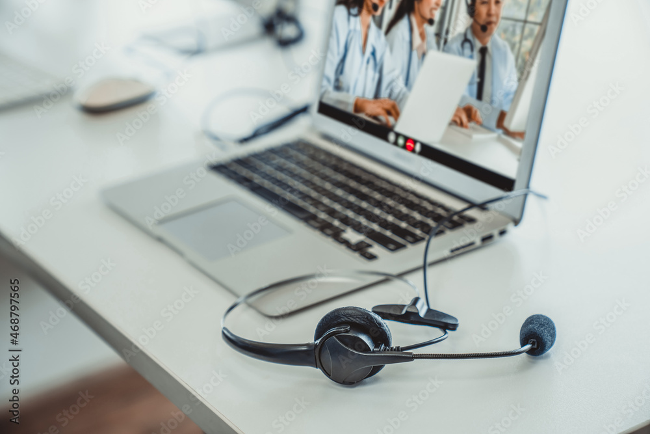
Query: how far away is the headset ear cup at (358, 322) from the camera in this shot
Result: approx. 64.6 centimeters
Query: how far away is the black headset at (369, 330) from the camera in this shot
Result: approx. 64.8 centimeters
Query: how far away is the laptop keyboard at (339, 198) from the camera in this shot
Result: approx. 84.1 centimeters
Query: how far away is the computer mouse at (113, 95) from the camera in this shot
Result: approx. 105.9 centimeters
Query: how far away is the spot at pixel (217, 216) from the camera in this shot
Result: approx. 82.3 centimeters
